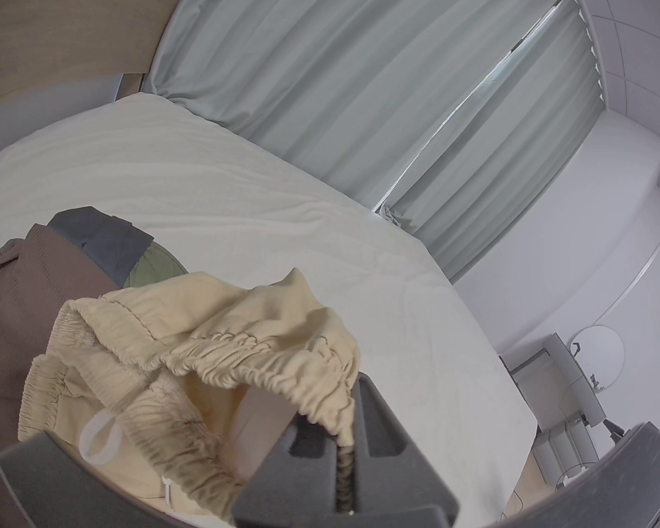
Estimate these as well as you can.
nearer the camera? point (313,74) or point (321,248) Point (321,248).
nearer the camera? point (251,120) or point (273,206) Point (273,206).
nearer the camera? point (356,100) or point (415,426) Point (415,426).
